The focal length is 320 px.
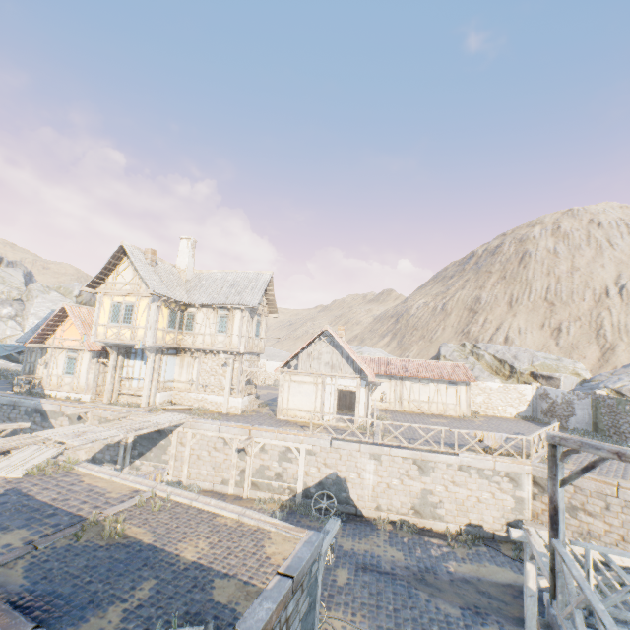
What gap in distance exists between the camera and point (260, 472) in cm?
1628

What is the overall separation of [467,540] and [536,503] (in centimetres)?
359

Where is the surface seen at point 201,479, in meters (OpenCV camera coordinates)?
(-6.07, 8.80, 16.81)

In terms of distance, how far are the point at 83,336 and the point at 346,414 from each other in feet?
58.6

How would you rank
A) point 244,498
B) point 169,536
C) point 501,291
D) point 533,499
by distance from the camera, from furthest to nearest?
point 501,291
point 244,498
point 533,499
point 169,536

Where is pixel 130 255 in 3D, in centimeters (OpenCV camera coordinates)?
(-1092, -352, 1864)

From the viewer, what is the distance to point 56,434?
1248 centimetres

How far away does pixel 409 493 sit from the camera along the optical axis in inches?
585

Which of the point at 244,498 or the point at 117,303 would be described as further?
the point at 117,303

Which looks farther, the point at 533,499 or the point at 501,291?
the point at 501,291

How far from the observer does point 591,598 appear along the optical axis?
13.8ft

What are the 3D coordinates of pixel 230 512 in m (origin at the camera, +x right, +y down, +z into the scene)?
(-2.10, 4.92, 7.86)

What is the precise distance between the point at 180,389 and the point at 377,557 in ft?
51.7

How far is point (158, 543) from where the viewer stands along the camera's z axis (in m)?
6.57

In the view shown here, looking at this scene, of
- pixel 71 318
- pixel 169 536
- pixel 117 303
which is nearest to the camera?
pixel 169 536

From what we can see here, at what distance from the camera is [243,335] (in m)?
21.0

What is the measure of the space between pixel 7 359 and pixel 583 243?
97128 millimetres

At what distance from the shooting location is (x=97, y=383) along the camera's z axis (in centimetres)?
2152

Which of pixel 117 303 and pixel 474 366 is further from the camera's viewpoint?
pixel 474 366

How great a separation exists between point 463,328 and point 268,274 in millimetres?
52058

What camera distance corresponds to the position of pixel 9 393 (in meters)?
21.6

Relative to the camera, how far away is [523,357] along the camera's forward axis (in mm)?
32812

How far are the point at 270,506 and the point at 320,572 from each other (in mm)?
8934
